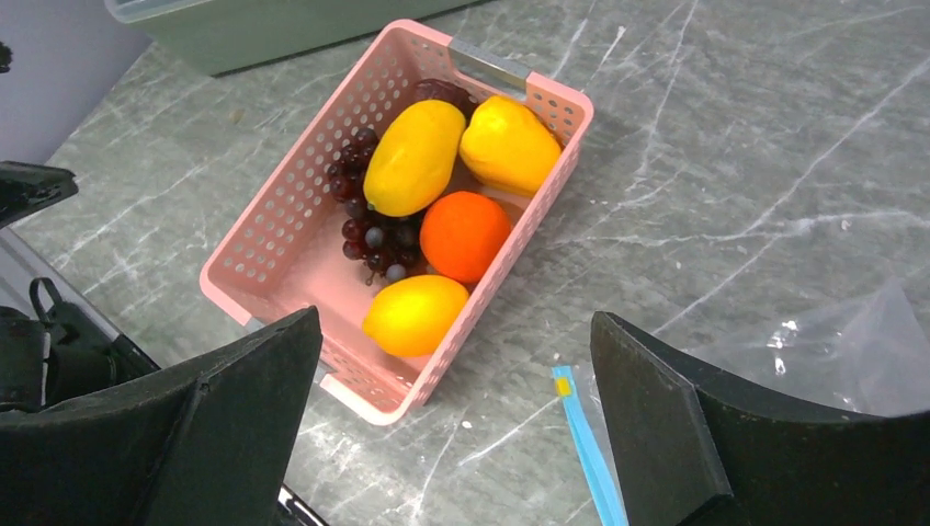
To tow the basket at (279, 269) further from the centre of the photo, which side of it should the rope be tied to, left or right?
left

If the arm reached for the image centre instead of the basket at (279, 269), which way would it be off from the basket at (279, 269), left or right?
right

